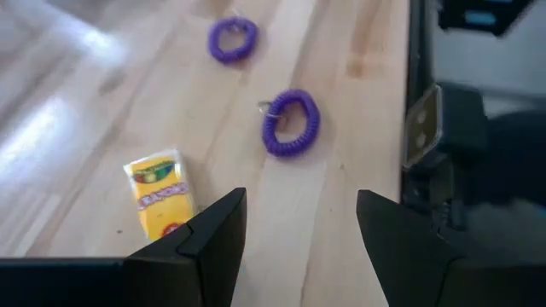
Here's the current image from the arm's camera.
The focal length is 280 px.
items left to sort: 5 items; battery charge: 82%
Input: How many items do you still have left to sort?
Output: 5 items
Input: checking depth order, point x=122, y=84 or point x=244, y=151 nearer the camera?
Output: point x=244, y=151
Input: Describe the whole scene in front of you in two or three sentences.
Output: A light wooden surface holds two purple coiled rings and a small yellow packet with red and green markings. My two black gripper fingers reach in from the bottom of the view. Off the right edge of the surface there are some dark, blurry objects.
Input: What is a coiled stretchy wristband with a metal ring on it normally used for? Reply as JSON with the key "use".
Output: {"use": "carrying keys on the wrist"}
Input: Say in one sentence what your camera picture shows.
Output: It shows my black gripper fingers over a pale wooden surface with a yellow packet and two purple coiled rings on it.
Input: depth of the loose packet located at x=158, y=192
A rough figure will do.
Output: roughly 17 centimeters
